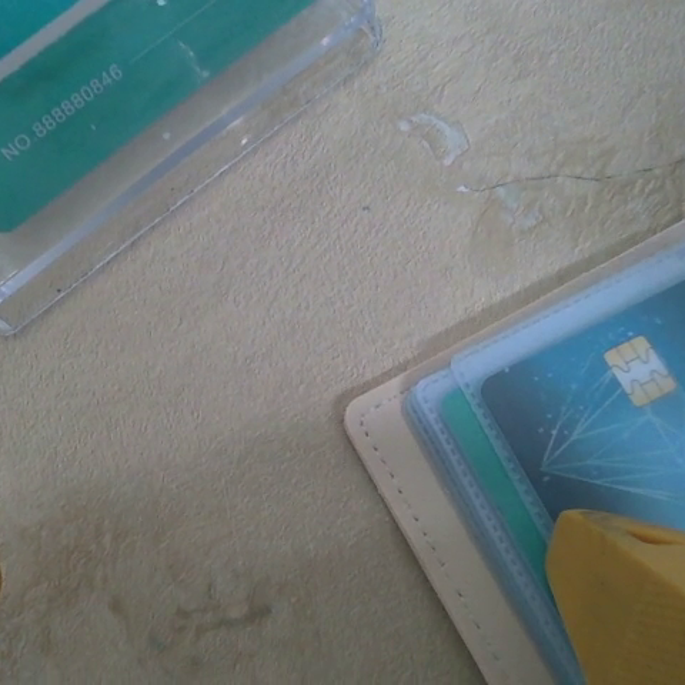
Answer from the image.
If a push sent the teal card at pixel x=9, y=150 sliding away from the blue credit card at pixel x=608, y=417, which direction would it head from the camera's viewpoint, right or left?
=> left
If you covered the half of the photo that does show the blue credit card at pixel x=608, y=417, which half would stay visible, left or right?
=> left
Which answer, right or left, is the true side of the gripper where the teal card at pixel x=9, y=150 sits in the camera view?
=> left
